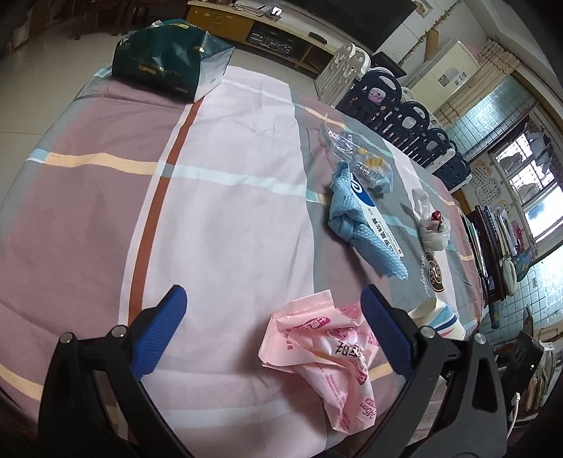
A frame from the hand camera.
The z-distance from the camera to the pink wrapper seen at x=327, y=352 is 122 mm.
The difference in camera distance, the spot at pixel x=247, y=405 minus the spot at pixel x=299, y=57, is -1527 mm.
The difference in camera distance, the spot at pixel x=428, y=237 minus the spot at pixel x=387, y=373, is 141 mm.
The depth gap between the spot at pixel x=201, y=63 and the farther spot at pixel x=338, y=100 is 1118 mm.
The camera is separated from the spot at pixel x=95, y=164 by 143 mm.
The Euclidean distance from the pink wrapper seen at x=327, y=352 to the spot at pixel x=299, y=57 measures 2325 mm.
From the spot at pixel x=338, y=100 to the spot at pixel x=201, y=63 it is 1435 mm.
